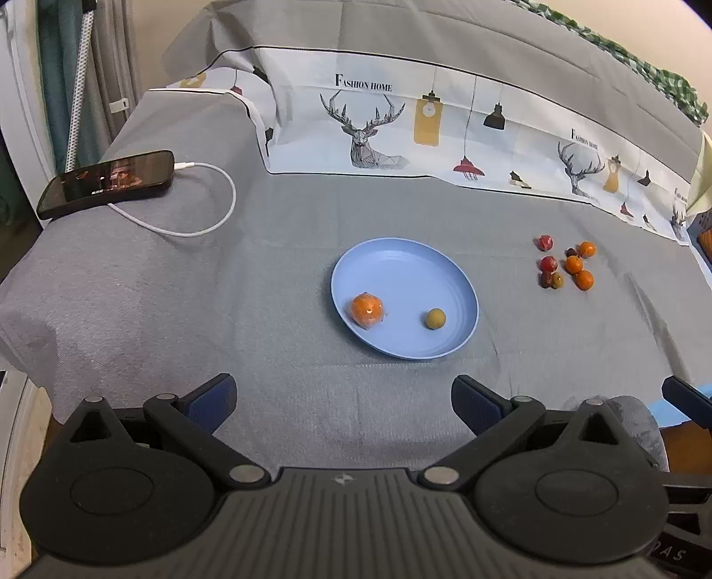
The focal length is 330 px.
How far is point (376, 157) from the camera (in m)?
0.657
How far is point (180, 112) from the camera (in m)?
0.391
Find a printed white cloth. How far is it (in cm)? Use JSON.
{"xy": [445, 133], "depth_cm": 68.1}
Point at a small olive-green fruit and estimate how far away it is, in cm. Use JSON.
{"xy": [435, 318], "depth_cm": 40.8}
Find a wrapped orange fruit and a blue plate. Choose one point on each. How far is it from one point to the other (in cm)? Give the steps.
Wrapped orange fruit: at (366, 309), depth ≈ 39.0 cm
Blue plate: at (402, 267), depth ≈ 47.3 cm
Difference in the image plane ≈ 8.1 cm
Depth difference = 47.3 - 39.0 = 8.3 cm
Straight-line distance = √(difference in the image plane² + depth difference²) = √(8.1² + 8.3²) = 11.6 cm
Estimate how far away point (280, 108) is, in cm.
59.3
